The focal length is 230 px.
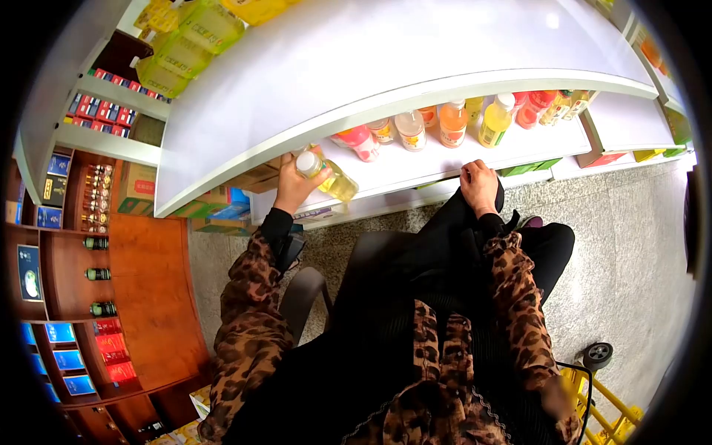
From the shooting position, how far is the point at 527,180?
2.631ft

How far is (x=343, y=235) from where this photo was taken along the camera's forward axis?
108.7 centimetres

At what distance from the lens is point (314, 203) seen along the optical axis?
0.646 metres

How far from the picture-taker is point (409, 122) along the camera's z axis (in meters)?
0.438

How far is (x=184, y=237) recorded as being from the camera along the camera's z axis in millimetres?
1533

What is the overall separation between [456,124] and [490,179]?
0.456 feet

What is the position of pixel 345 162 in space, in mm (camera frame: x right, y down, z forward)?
(-30, -156, 597)

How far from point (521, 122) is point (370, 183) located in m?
0.462

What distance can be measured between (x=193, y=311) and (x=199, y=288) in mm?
249

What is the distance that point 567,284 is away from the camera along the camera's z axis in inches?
28.46

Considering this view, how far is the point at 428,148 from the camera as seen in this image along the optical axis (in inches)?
21.97

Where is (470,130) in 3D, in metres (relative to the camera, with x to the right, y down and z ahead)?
(0.304, -0.243, 0.520)

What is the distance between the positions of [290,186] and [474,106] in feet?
1.502

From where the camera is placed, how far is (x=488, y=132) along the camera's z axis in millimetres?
437

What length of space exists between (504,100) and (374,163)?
14.07 inches

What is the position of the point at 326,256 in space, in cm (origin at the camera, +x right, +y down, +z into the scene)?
(-14.8, 17.1, 110.8)

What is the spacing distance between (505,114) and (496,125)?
39 mm

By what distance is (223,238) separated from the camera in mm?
1445
